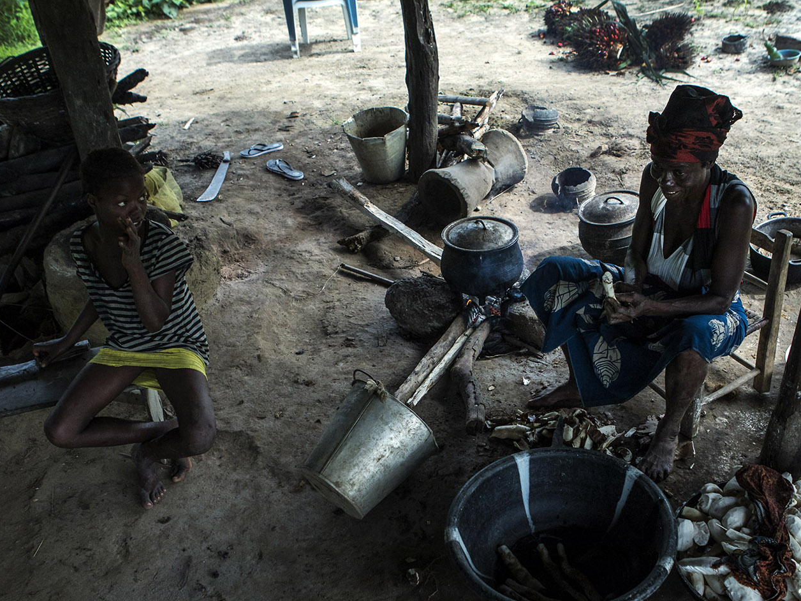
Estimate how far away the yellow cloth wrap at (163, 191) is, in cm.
458.6
